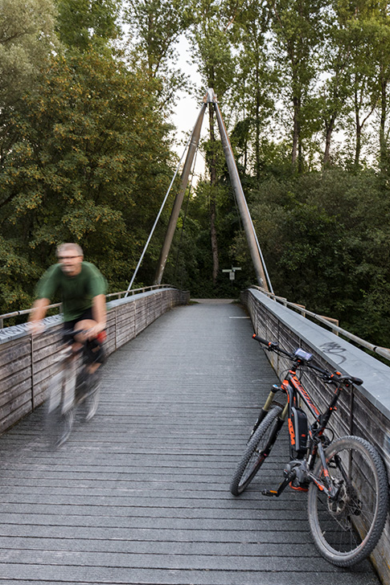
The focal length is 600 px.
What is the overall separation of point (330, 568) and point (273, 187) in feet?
88.2

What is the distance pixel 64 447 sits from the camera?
14.7ft

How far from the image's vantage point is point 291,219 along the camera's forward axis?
2475 centimetres

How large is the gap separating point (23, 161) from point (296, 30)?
68.2 feet

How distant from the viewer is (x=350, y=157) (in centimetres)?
3375

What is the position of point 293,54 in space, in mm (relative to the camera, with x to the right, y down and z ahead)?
(5705, -13800, 35579)

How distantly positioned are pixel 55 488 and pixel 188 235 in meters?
32.2

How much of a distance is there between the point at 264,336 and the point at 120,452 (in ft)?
18.8

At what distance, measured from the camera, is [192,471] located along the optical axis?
4.02 m

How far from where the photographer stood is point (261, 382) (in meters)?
7.08

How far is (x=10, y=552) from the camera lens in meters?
2.83

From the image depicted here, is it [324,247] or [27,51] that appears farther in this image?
[324,247]

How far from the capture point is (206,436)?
4.84 metres

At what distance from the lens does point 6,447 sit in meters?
4.41

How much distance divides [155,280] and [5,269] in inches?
235

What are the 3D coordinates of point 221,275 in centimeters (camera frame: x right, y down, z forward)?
(161, -101, 3628)

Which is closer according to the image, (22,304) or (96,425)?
(96,425)

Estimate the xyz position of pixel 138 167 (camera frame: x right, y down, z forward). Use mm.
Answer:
(-2146, -4738, 23089)

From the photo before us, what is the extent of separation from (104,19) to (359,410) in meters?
29.0

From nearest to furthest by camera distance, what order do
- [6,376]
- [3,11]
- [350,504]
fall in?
[350,504], [6,376], [3,11]

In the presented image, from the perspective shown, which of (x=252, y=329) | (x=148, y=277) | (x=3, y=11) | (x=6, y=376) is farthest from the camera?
(x=148, y=277)

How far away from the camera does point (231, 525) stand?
3.17 meters

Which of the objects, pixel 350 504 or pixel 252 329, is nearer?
pixel 350 504
